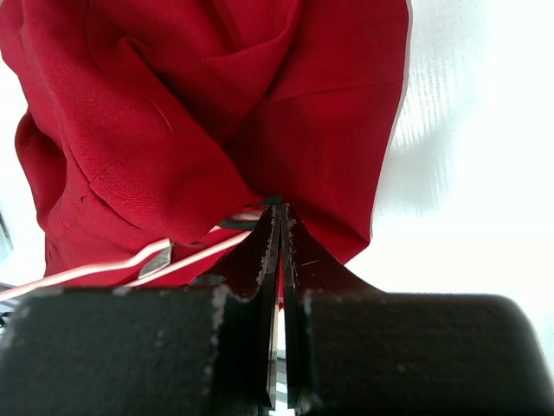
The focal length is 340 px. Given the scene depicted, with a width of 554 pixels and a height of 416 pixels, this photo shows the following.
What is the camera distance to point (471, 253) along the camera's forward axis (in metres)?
0.167

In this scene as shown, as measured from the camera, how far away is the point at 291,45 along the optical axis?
17.8cm

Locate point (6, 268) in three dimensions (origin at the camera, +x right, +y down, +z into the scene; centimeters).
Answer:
(-38.8, 8.1, 47.3)

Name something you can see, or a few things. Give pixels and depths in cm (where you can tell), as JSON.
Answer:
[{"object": "skirt", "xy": [174, 104], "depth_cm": 15.9}, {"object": "hanger", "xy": [102, 268]}]

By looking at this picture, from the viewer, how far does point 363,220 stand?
191mm

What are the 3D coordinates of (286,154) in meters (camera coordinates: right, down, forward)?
(0.003, -0.033, 0.200)

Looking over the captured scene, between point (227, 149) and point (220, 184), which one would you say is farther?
point (227, 149)

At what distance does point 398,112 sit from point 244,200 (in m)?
0.090

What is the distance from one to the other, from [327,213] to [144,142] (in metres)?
0.104

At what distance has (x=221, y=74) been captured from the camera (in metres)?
0.176

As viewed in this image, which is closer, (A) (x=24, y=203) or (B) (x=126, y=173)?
(B) (x=126, y=173)

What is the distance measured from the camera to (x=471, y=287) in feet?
0.557

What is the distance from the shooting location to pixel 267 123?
0.656ft

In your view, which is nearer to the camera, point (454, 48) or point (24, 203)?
point (454, 48)

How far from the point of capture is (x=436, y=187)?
6.67 inches

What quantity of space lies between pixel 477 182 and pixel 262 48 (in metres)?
0.124

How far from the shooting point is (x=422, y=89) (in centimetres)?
16.4

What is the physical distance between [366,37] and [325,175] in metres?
0.073
